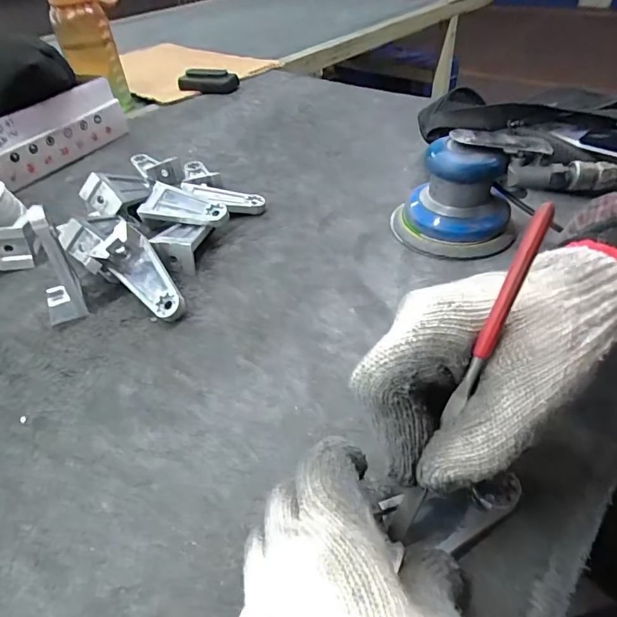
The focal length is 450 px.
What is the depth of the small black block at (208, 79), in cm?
83.0
